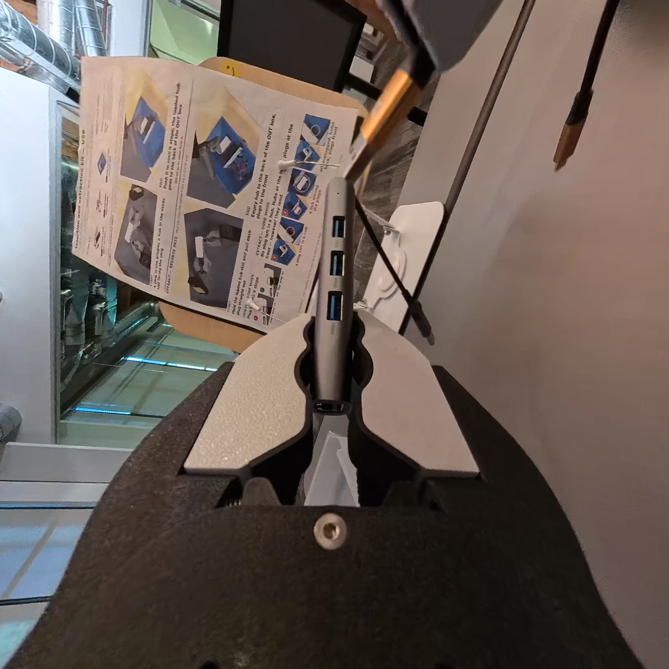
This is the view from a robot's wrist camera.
Operator: The point at (52, 522) is how far from the point at (5, 321)? Answer in metres. Answer in a sentence.
Robot: It's about 1.75 meters.
Operator: Please report the distance between the lens and the point at (102, 456). Answer in metres. Answer in a sentence.
Robot: It's roughly 2.68 meters from the lens.
Operator: Say the depth of the point at (83, 404). Answer in metres. Tell me briefly.
Robot: Depth: 3.72 meters.
Operator: Compute the depth of the point at (629, 544) in camera coordinates. Answer in metres. Tell me briefly.
Robot: Depth: 0.16 meters.
Operator: what depth is the point at (5, 321) at
Answer in metres. Answer in a sentence.
Robot: The point at (5, 321) sits about 2.23 meters away.
